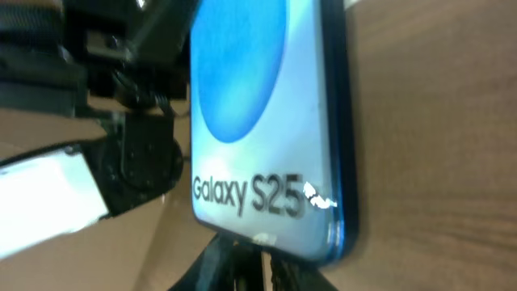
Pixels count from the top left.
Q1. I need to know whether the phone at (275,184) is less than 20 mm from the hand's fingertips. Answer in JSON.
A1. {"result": false}

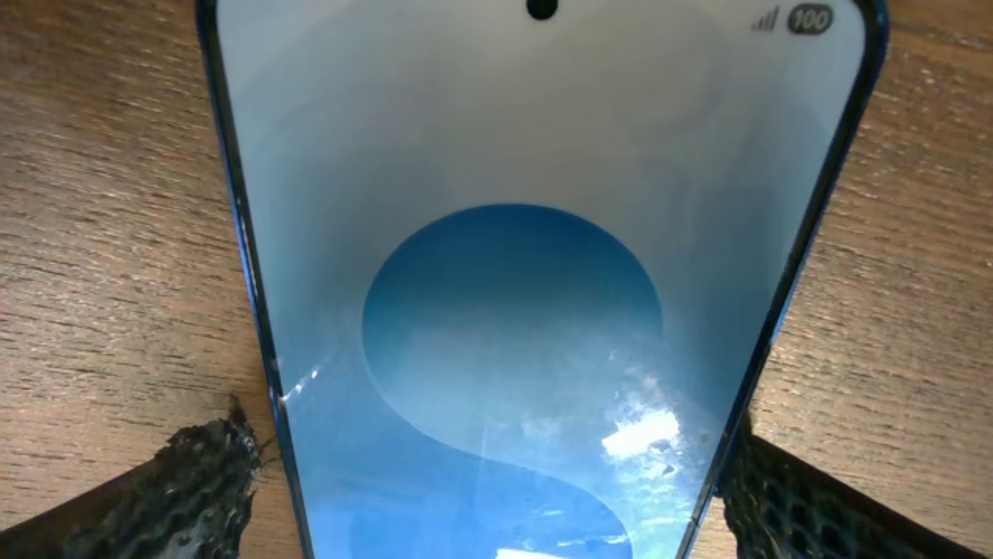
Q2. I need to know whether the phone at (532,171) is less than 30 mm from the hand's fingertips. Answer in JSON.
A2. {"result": false}

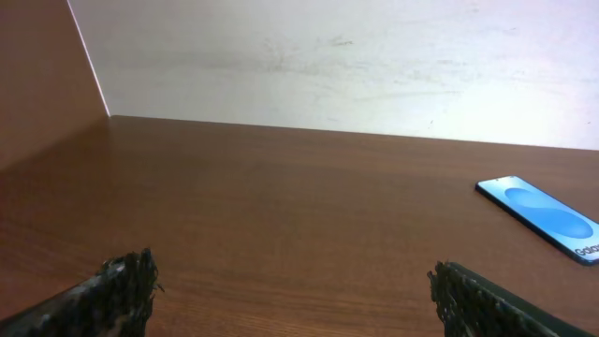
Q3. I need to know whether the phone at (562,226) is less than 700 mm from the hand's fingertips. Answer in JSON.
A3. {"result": true}

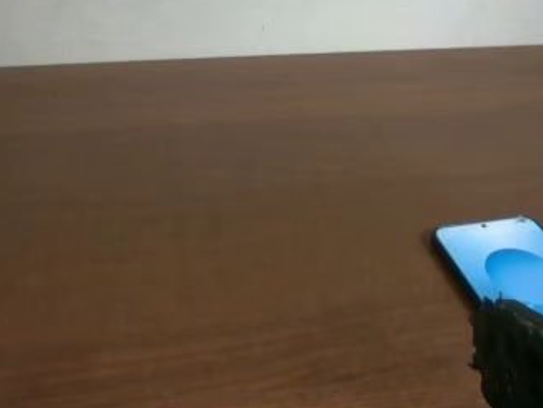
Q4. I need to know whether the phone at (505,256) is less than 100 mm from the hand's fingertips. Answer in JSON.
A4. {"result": false}

